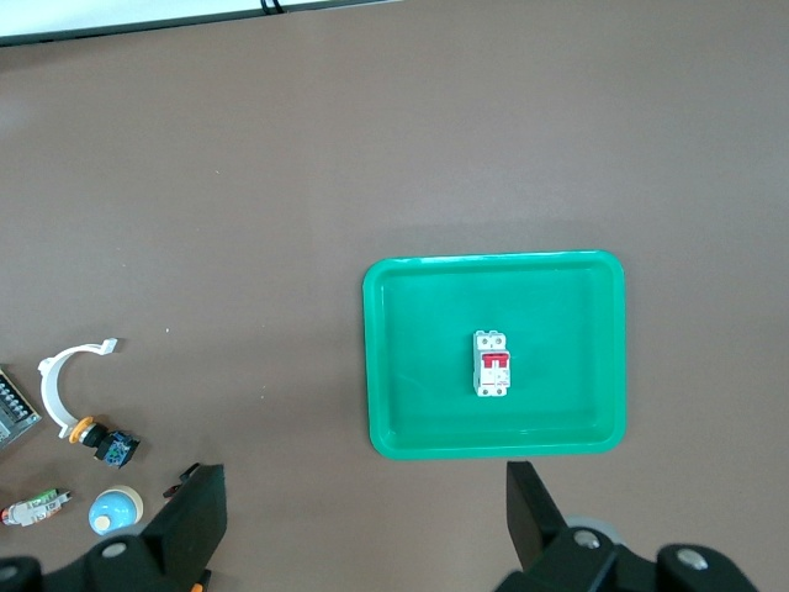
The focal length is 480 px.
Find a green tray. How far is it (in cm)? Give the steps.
Position in the image: (557, 302)
Opposite edges: (367, 361), (624, 350)
Size in the image = sqrt((624 - 367)^2 + (361 - 350)^2) = 257 px
Real size: about 33.2 cm
Depth = focal length * real size / size in the image = 480 * 33.2 / 257 = 62.0 cm
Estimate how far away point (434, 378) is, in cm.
64.1
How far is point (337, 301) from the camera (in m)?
0.636
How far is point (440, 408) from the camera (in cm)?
64.3
